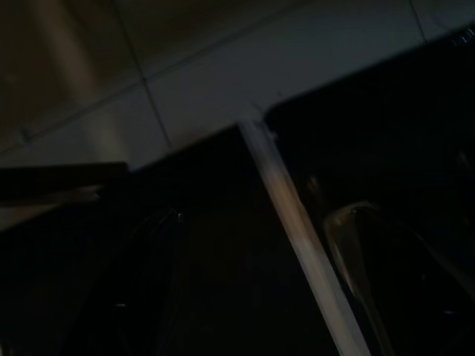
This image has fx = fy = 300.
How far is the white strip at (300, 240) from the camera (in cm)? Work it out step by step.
True size ≈ 6.0 cm
Endpoints: (292, 244), (315, 234)
Size in the image = √((315 - 292)² + (244 - 234)²) = 25 px
Depth = focal length × true size / size in the image = 300 × 6.0 / 25 = 72.0 cm
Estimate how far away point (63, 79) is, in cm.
80.0
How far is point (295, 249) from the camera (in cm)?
70.3
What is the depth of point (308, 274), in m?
0.708
